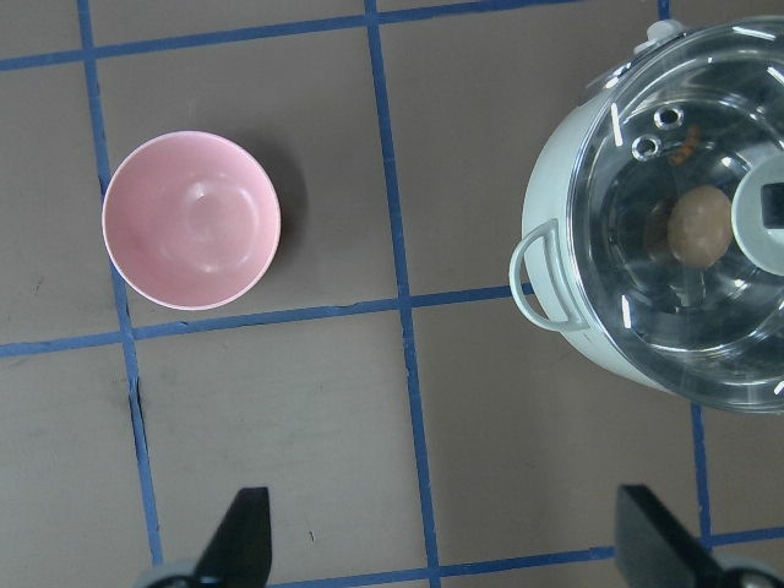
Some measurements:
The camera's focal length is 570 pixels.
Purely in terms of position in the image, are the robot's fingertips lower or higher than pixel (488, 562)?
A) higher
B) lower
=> A
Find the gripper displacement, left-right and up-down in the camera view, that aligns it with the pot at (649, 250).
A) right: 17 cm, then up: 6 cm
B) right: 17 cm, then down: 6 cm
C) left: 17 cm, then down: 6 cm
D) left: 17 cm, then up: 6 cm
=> A
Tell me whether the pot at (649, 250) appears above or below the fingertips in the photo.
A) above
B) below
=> A
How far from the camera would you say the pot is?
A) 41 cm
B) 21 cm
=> A
